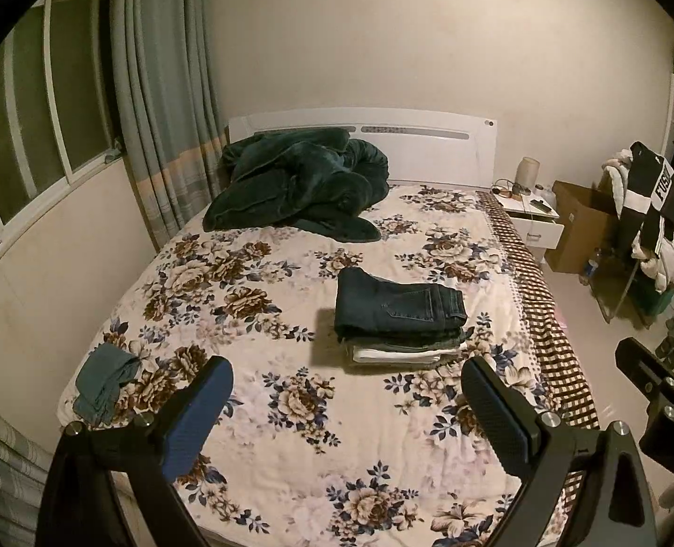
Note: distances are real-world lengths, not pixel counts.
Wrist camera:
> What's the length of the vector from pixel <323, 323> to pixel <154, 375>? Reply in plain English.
It comes to 560 mm.
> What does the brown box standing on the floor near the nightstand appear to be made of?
Corrugated cardboard
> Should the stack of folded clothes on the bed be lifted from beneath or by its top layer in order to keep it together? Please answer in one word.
Beneath
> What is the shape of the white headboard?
The headboard is a wide, roughly rectangular panel.
